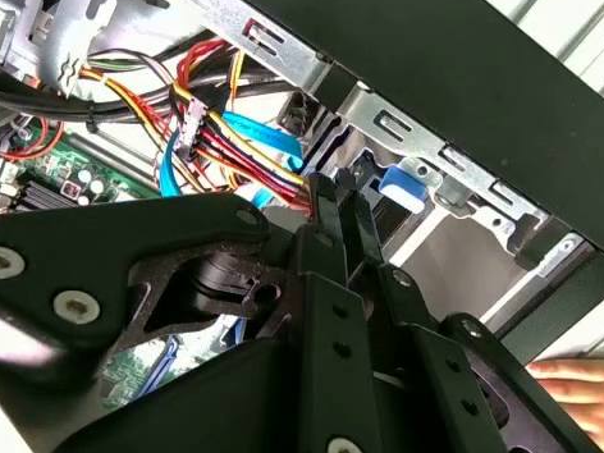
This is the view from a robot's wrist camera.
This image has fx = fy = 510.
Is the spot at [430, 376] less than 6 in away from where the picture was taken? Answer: yes
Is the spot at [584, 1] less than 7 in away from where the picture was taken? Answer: no
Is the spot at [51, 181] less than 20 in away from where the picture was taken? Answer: yes
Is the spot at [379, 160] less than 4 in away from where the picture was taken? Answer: no
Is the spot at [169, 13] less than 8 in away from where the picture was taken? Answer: no
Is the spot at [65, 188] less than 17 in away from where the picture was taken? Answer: yes
